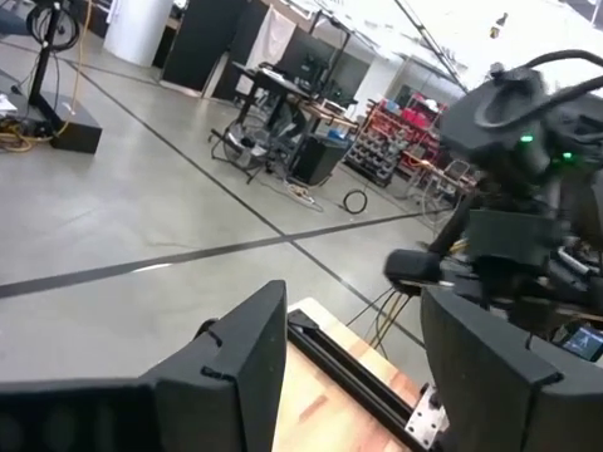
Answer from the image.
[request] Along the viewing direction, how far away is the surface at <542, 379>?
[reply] The depth is 0.06m.
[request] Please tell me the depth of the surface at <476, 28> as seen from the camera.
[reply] The depth is 5.15m.
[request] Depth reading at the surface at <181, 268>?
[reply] Looks like 2.29m.
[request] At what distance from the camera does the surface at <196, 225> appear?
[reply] 2.77m from the camera.
